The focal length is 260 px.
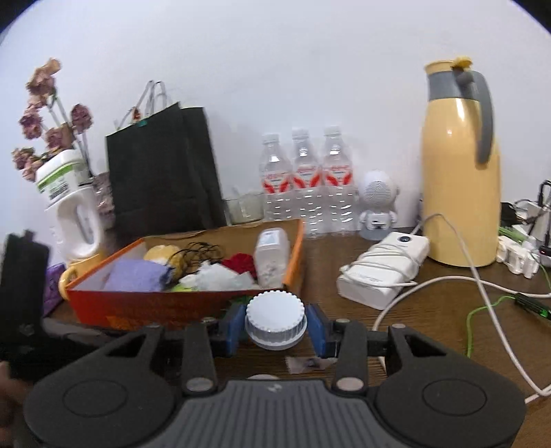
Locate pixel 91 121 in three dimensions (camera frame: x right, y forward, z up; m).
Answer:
(-0.437, 0.434, 0.299)

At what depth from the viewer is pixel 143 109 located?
0.520 m

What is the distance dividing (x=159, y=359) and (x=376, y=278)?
0.252 metres

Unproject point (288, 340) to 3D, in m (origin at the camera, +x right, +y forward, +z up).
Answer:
(0.006, 0.124, -0.047)

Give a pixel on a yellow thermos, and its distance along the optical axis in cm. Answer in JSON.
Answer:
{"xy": [461, 179], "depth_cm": 27.1}

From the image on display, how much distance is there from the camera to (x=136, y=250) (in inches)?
17.72

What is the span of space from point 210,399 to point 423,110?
589mm

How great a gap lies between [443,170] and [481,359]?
0.252m

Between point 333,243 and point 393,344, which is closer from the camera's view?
point 393,344

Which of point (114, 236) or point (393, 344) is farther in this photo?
point (114, 236)

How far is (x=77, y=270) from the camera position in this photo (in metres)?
0.380

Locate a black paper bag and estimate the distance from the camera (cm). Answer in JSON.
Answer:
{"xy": [162, 172], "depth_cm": 47.2}

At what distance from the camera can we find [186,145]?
439 mm

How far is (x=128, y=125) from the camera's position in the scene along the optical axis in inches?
18.23

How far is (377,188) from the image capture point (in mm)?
441

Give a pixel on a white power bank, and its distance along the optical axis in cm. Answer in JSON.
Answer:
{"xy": [382, 269], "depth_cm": 28.7}

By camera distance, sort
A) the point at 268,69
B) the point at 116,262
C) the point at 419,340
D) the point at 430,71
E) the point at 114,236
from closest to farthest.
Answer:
the point at 419,340 < the point at 430,71 < the point at 116,262 < the point at 268,69 < the point at 114,236

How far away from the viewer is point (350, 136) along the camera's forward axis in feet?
1.572

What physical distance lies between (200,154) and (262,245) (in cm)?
28.5

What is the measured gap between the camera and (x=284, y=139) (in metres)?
0.505

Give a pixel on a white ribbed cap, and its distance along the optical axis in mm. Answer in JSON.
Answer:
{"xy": [276, 319], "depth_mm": 127}
